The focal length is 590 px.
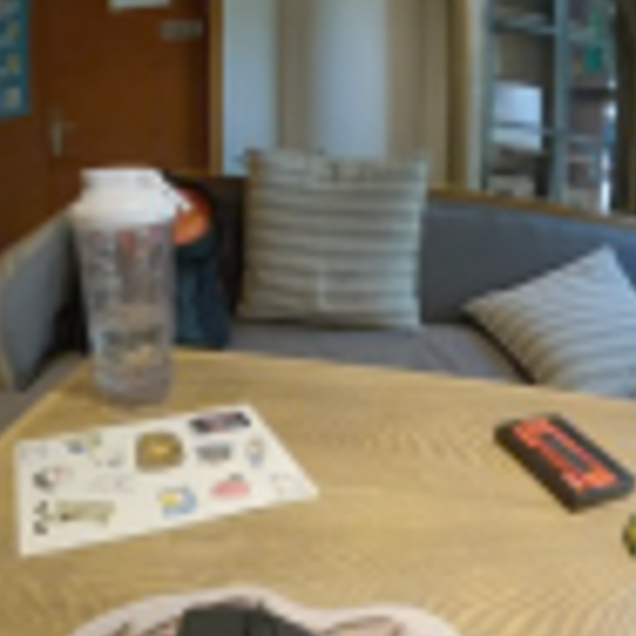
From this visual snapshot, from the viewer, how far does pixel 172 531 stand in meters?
0.376

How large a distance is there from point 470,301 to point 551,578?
115.9 centimetres

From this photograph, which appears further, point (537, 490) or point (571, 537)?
point (537, 490)

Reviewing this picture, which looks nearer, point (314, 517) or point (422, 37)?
point (314, 517)

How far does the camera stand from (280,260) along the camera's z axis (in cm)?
138.8

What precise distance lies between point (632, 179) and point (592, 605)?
2.434 metres

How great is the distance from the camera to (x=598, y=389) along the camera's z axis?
3.655 ft

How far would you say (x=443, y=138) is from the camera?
2647mm

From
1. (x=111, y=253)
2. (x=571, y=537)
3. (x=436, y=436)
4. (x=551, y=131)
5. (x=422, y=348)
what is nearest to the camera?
(x=571, y=537)

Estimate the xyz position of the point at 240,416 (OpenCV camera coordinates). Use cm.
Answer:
(-7.1, 8.9, 53.7)

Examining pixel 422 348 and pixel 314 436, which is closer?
pixel 314 436

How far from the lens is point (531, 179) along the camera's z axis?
236.9cm

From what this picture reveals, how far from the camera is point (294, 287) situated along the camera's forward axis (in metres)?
1.383

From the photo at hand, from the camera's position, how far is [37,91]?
2.709 metres

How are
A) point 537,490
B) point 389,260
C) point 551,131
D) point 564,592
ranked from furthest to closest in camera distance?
point 551,131, point 389,260, point 537,490, point 564,592

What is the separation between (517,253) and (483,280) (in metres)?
0.115

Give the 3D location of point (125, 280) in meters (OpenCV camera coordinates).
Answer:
(-0.164, -0.036, 0.495)

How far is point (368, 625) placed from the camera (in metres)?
0.304

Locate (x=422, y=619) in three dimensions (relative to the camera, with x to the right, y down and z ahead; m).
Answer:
(0.066, 0.172, 0.311)

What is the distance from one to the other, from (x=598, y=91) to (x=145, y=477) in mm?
2582

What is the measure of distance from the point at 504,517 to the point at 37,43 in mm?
3148

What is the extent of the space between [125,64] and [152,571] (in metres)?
2.890

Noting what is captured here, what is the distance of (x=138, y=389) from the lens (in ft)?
1.770
